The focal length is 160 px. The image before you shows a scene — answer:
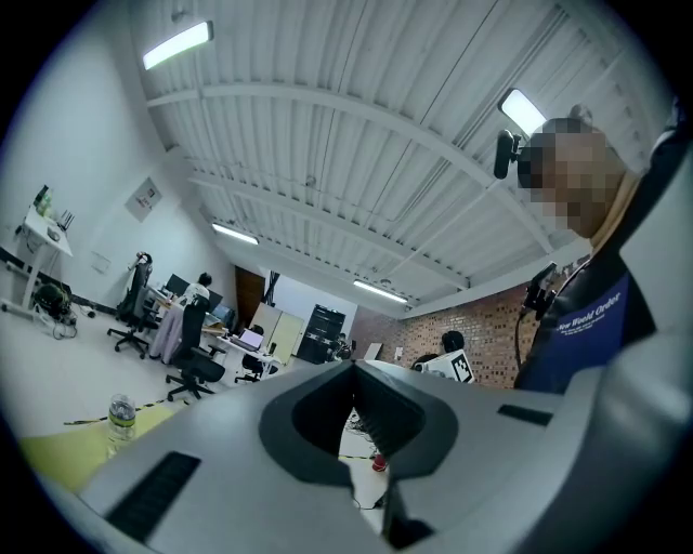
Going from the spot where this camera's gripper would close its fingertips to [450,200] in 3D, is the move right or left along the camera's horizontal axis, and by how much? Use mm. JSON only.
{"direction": "right", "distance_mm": 1138}

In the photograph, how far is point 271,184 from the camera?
6.958 ft

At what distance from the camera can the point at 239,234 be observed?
2.838 metres

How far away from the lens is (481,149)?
0.993m

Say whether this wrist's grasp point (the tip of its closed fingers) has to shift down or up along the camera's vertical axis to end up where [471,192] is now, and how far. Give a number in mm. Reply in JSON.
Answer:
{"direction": "up", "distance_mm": 956}

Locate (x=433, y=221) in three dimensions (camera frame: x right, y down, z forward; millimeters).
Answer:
(1083, -715, 1921)

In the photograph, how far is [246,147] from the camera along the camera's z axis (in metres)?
1.604

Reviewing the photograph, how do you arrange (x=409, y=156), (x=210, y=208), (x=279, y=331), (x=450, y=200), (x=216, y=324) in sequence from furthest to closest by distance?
1. (x=279, y=331)
2. (x=210, y=208)
3. (x=216, y=324)
4. (x=450, y=200)
5. (x=409, y=156)

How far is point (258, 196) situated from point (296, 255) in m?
1.713

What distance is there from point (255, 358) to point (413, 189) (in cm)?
344.7

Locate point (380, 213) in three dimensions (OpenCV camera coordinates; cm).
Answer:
(41.5, -84.9, 210.7)

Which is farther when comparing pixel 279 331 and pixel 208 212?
pixel 279 331

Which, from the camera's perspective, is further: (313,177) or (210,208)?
(210,208)

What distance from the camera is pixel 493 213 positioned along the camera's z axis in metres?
1.466

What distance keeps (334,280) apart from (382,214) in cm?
242.4

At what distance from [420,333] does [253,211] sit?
4.291 meters

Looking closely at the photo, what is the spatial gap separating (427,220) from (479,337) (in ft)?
6.093

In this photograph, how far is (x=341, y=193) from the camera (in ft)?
6.508

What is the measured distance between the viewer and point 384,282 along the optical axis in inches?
117.43

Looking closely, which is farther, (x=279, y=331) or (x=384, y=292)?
(x=279, y=331)

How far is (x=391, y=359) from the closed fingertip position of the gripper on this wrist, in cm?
447.2

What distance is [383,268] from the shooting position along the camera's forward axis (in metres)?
3.324

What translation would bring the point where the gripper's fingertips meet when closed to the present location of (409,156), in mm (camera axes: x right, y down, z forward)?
(577, -1229, 1223)

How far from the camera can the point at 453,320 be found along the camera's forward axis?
102.61 inches

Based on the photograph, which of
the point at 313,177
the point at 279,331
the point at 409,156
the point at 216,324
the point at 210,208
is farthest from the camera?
the point at 279,331

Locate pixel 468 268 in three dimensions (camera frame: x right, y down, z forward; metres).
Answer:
(2.023, -0.128, 2.439)

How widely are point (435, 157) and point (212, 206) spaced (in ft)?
14.233
